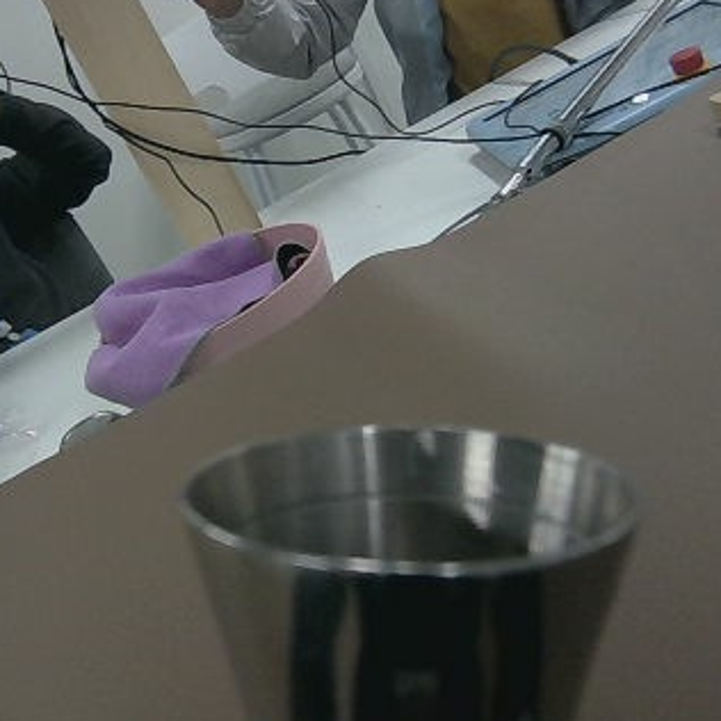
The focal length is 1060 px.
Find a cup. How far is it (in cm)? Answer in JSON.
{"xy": [411, 585], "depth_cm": 11.5}
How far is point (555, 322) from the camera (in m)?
0.50
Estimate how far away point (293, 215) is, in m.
1.26
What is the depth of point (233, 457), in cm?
15.8
